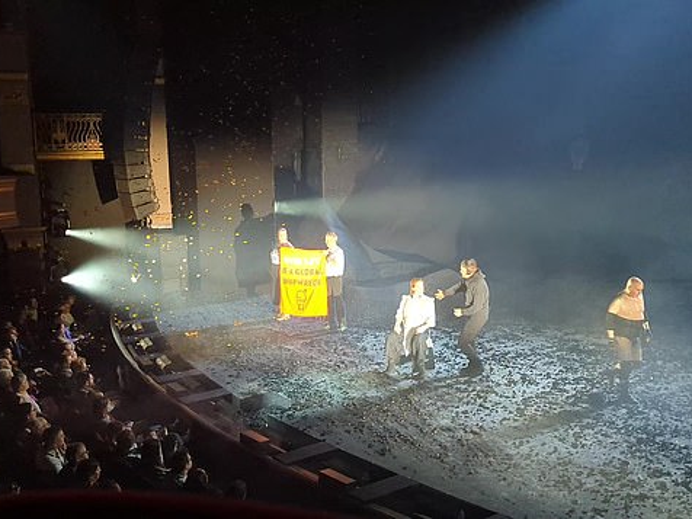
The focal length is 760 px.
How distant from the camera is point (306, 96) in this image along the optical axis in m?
18.0

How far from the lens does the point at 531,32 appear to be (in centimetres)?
2005

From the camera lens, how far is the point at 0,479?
670 centimetres

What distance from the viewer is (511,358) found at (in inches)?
506

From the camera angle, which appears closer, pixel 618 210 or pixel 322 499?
pixel 322 499

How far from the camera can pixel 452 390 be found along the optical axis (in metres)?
11.3

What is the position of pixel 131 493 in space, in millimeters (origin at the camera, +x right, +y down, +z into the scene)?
(-355, 387, 1255)

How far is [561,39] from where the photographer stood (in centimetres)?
2016

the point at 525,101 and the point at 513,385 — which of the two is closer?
the point at 513,385

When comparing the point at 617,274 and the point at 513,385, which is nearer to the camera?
the point at 513,385

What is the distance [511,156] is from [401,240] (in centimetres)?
403

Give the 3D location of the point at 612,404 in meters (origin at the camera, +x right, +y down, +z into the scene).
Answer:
(3.74, 2.04, 10.62)

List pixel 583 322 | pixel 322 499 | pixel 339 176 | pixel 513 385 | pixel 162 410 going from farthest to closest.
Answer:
pixel 339 176
pixel 583 322
pixel 513 385
pixel 162 410
pixel 322 499

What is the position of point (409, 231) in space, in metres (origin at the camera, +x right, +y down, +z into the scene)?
(1.60, -0.70, 19.12)

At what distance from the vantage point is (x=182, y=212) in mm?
17266

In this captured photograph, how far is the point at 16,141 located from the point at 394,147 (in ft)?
29.7

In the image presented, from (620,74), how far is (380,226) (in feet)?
24.3

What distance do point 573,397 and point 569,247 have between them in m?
9.39

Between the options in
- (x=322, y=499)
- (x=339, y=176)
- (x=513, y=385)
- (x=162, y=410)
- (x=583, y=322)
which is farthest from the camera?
(x=339, y=176)

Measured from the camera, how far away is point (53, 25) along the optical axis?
55.0 feet

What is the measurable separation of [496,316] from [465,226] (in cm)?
412

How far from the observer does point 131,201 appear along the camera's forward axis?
1702 cm

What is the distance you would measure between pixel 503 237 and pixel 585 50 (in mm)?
5408
